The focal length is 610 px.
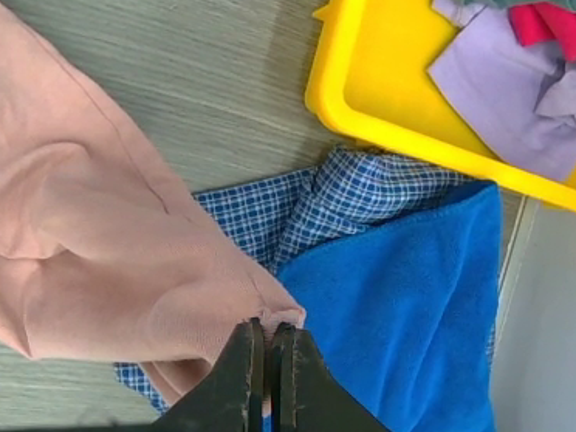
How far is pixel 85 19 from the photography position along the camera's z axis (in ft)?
1.027

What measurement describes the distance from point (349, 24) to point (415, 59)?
9.7 centimetres

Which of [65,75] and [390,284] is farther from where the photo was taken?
[390,284]

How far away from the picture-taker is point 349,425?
0.274 feet

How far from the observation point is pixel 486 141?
39.6 cm

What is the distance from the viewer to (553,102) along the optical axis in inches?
15.66

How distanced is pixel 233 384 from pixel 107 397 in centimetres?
26.2

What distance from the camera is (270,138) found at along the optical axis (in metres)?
0.352

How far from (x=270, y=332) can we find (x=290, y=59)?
0.235 m

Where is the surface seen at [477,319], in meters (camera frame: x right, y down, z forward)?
(0.104, 0.057, 0.329)

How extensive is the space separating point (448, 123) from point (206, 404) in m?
0.332

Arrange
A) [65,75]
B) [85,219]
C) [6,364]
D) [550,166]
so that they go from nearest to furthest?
[85,219] < [65,75] < [6,364] < [550,166]

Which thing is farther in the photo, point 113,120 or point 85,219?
point 113,120

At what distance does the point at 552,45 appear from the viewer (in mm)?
391

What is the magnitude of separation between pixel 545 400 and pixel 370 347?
19.0cm

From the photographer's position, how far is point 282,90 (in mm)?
353

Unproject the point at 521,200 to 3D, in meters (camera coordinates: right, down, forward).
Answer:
(0.178, -0.011, 0.463)

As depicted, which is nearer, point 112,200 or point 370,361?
point 112,200

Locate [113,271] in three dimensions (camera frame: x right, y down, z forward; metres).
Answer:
(-0.070, 0.022, 0.241)

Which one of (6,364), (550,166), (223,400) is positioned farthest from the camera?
(550,166)

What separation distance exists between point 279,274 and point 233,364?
21.1cm

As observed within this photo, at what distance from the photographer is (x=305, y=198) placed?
0.330m

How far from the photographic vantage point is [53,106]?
0.287 metres
